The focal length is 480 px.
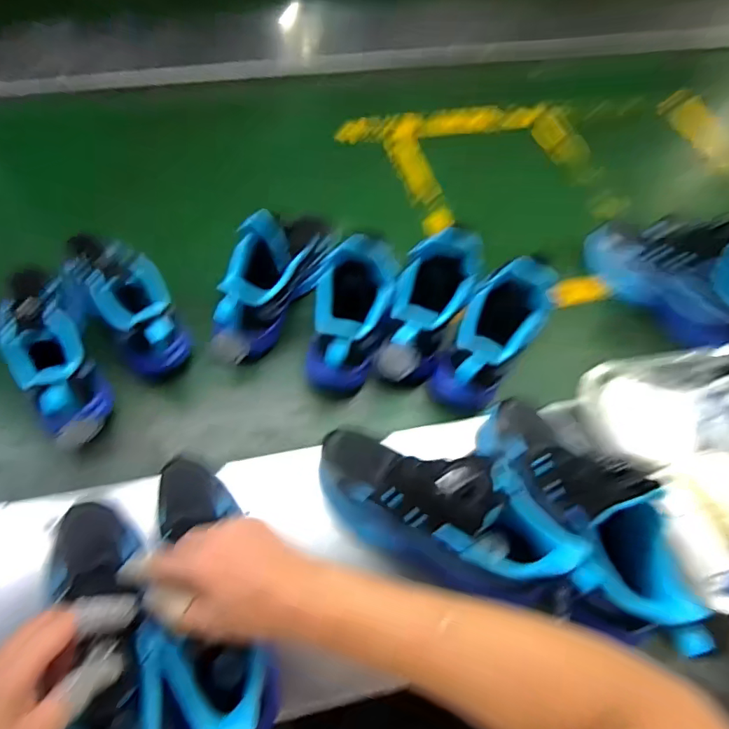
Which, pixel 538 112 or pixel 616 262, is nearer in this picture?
pixel 616 262

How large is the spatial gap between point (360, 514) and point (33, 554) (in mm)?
363

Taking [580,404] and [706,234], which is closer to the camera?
[580,404]

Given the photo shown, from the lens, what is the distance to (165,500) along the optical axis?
0.431 meters

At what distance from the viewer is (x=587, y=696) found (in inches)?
10.28

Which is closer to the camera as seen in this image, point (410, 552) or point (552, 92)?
point (410, 552)

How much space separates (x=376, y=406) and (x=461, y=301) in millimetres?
187

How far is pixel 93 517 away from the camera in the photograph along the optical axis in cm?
40.5

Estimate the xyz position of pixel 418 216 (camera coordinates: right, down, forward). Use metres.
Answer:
(0.077, -0.238, 0.809)

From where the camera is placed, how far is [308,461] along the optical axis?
0.561m

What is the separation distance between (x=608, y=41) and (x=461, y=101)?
0.348 metres

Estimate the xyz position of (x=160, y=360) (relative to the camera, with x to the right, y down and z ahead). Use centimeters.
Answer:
(-24.9, -0.4, 55.0)

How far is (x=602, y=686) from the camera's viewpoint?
26.7 centimetres

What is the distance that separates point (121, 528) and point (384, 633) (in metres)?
0.262

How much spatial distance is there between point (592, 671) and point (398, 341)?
0.343 metres

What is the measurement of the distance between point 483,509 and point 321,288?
0.303 m

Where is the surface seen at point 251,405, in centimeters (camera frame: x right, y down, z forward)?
(-15.4, 5.5, 62.0)

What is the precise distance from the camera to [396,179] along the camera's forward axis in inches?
33.92

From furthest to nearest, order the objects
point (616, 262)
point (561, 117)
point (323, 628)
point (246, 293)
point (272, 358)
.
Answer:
1. point (561, 117)
2. point (616, 262)
3. point (272, 358)
4. point (246, 293)
5. point (323, 628)

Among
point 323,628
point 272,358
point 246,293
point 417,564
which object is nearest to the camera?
point 323,628

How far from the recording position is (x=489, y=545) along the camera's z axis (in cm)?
47.7

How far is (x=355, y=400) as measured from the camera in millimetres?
681

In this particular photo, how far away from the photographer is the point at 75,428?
19.52 inches
